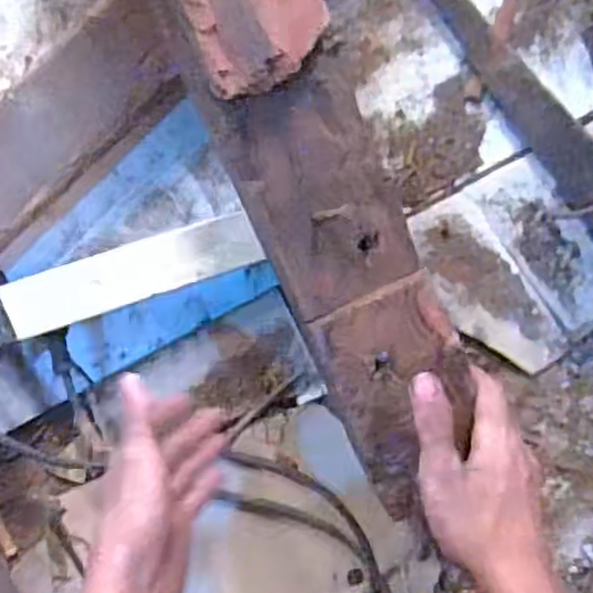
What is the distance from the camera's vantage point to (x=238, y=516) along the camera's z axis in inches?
22.96

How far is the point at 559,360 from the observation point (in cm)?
62.2

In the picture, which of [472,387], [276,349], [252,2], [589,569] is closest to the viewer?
[252,2]

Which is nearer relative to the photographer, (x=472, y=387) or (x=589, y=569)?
(x=472, y=387)

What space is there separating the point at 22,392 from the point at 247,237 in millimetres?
214

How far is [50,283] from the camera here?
47.6 centimetres

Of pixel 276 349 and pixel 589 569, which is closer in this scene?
pixel 276 349

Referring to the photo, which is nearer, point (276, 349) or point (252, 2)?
point (252, 2)

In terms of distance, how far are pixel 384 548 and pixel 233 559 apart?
4.55 inches

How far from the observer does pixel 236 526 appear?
1.917 ft

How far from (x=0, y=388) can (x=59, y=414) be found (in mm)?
50

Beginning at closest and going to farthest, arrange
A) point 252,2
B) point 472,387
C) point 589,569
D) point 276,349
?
1. point 252,2
2. point 472,387
3. point 276,349
4. point 589,569

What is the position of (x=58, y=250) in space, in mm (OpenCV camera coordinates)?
(-180, -34, 540)

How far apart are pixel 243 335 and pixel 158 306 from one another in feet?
0.221

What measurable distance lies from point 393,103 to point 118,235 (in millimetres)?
229

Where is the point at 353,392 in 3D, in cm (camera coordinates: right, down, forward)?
(3.2, 5.9, 47.2)

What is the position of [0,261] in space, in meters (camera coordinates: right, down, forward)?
(-0.223, -0.027, 0.534)

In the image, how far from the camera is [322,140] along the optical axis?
444 mm

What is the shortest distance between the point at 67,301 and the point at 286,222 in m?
0.154

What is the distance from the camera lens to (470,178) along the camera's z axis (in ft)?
1.968

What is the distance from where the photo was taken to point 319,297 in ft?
1.539

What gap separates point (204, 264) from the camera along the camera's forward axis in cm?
50.8

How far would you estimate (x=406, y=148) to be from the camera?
1.933 ft
